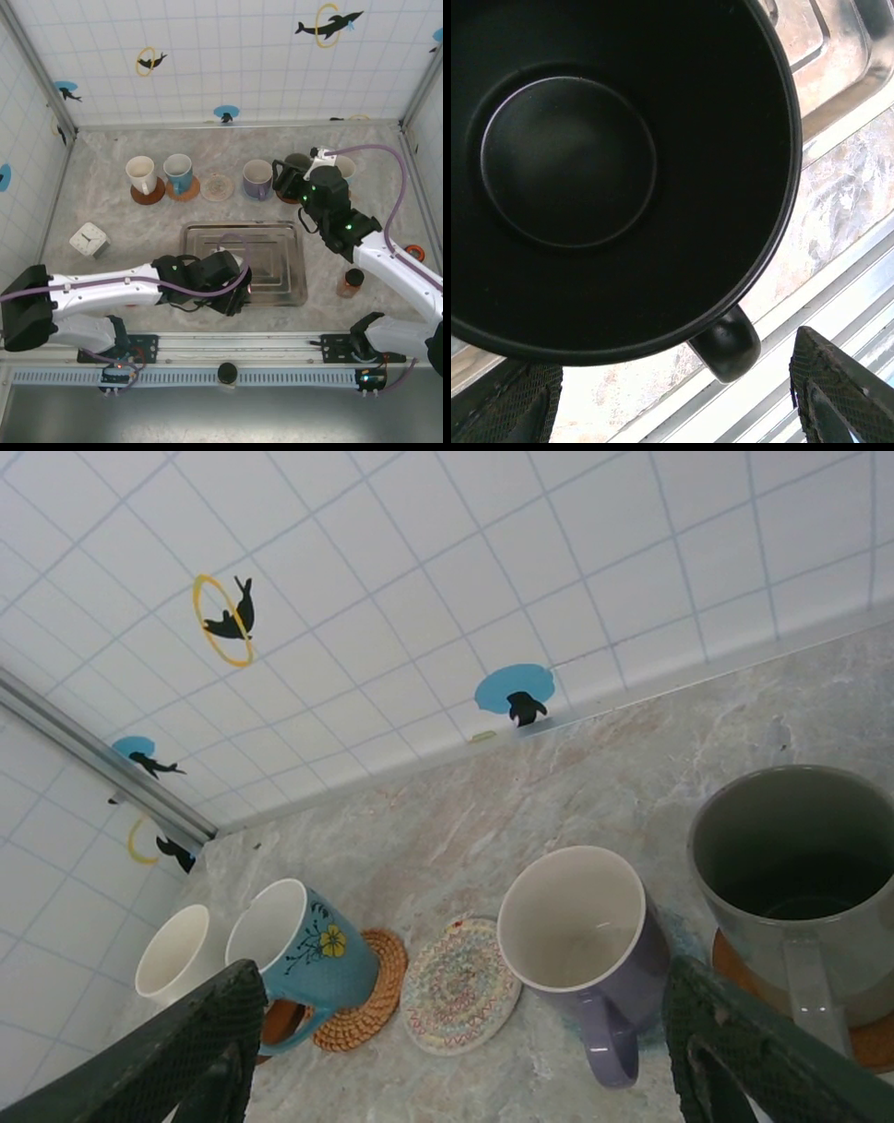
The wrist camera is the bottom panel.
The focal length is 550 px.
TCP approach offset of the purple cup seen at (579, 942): 0.217m
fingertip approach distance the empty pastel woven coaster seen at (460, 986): 0.234m
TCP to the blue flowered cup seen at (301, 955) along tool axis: 0.224m
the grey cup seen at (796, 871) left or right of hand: right
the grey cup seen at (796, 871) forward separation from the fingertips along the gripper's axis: 0.171m
